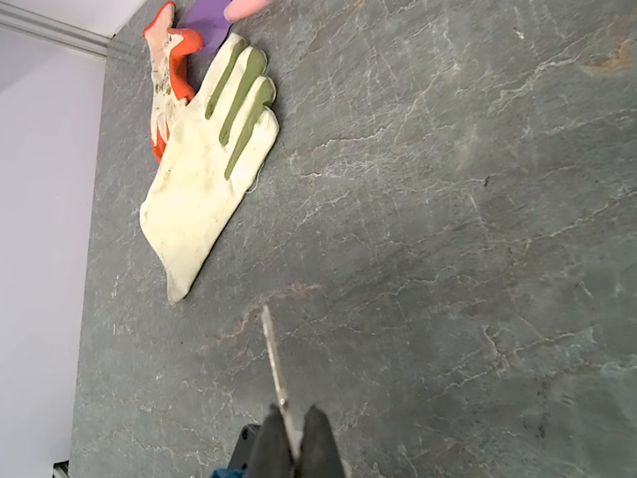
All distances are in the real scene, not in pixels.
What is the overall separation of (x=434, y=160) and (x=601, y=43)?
97 millimetres

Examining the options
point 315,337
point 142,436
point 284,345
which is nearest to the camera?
point 315,337

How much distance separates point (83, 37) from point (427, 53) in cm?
79.4

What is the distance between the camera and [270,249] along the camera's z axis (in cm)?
38.6

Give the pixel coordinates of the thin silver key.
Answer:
[274,358]

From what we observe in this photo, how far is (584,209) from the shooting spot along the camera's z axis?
0.706 ft

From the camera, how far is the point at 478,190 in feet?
0.828

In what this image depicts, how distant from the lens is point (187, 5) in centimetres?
54.9

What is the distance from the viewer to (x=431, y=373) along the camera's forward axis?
270 mm

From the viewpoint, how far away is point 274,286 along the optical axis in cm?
38.0

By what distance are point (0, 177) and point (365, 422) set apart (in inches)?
29.43

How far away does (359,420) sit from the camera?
30.8 cm

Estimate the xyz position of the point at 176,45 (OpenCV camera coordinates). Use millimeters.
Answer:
(-163, -210, 489)

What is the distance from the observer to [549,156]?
22.6cm

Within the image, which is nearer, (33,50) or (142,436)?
(142,436)

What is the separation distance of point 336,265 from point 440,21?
0.547 ft

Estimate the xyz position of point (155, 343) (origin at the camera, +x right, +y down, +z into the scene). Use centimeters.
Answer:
(-19.5, 11.4, 54.2)

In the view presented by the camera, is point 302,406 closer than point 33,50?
Yes
